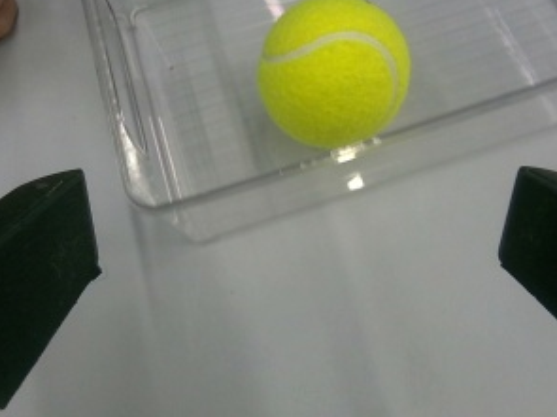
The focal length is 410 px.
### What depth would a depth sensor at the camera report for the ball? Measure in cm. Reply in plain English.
I'd say 16.5 centimeters.

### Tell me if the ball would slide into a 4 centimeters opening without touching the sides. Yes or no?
No.

